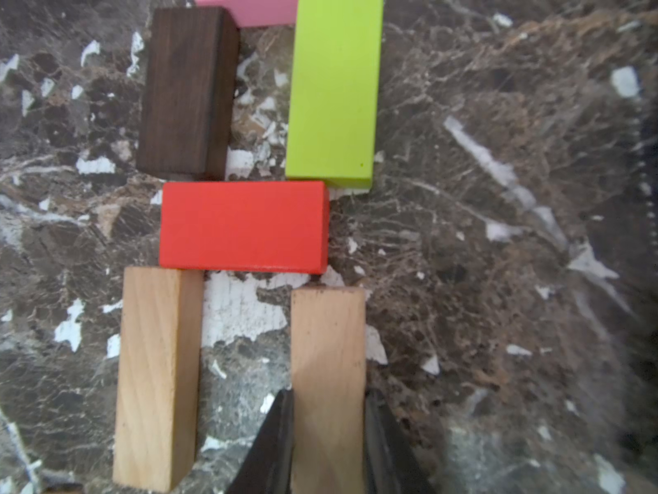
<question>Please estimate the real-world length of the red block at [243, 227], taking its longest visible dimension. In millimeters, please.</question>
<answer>Approximately 62 mm.</answer>
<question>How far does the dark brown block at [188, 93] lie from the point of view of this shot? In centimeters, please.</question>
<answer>About 10.3 cm from the camera.</answer>
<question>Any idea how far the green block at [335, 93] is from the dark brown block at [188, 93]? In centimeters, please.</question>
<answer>My estimate is 5.5 cm.</answer>
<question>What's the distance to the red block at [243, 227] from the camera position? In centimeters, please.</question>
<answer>9.7 cm, roughly.</answer>
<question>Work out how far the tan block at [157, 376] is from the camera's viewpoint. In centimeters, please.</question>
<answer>I'd say 10.1 cm.</answer>
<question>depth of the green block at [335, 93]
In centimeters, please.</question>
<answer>Looks like 9.4 cm.</answer>
